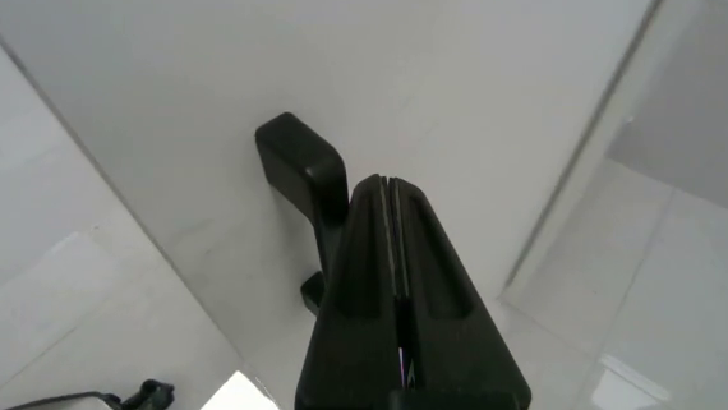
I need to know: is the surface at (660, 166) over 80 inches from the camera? No.
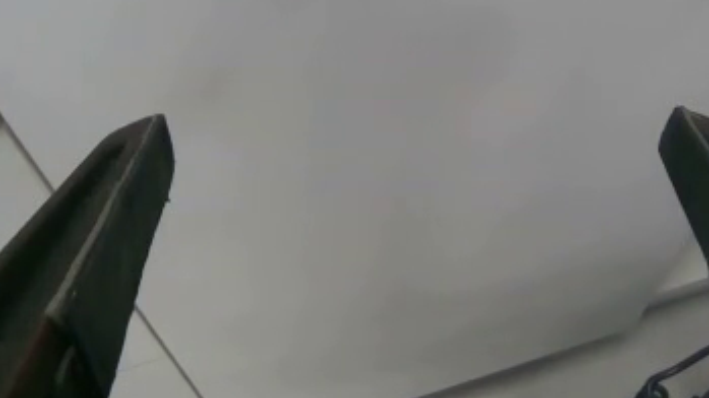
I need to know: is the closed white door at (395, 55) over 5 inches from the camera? Yes.
